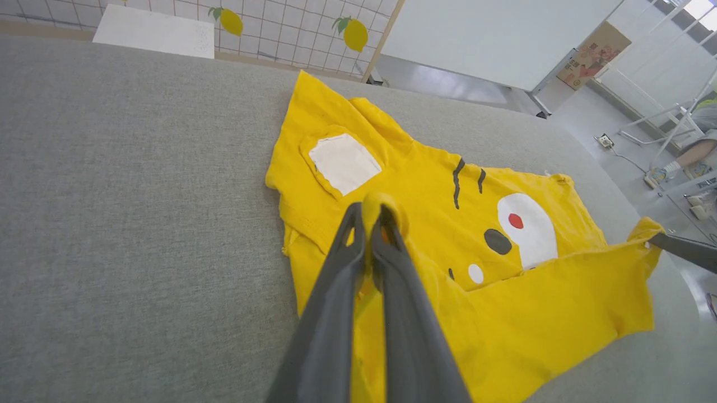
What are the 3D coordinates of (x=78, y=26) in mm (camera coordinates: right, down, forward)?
(-644, -384, 588)

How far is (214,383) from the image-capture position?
141 millimetres

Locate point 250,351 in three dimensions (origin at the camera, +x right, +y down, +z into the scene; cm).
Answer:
(-6.1, 9.1, 15.4)

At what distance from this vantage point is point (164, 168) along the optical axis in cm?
19.2

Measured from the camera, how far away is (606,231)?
0.394m

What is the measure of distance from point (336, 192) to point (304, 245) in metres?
0.056

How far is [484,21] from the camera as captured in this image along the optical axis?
108.4cm

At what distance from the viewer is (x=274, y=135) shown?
24.8 centimetres

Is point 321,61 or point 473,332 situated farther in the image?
point 321,61

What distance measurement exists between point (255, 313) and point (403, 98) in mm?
334

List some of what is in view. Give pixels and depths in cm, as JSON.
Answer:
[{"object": "garment", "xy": [531, 313], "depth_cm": 23.6}]

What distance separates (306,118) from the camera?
10.33 inches

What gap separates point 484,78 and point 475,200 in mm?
1324

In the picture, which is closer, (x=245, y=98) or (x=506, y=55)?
(x=245, y=98)

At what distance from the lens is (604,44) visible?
2.063m

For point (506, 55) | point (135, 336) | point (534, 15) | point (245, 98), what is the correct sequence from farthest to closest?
point (506, 55) > point (534, 15) > point (245, 98) > point (135, 336)

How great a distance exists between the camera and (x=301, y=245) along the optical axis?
18.8cm

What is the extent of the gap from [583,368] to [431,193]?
22.0cm
